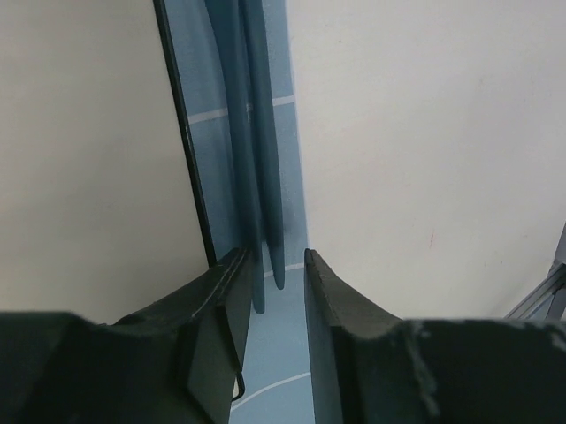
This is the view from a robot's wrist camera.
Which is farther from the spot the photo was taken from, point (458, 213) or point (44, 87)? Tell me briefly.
Point (458, 213), by depth.

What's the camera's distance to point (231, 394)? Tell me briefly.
10.4 centimetres or so.

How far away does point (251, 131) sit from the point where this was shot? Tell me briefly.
13.6 centimetres.

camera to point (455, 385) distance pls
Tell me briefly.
3.1 centimetres from the camera.

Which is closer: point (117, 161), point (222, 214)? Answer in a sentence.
Point (117, 161) is closer.

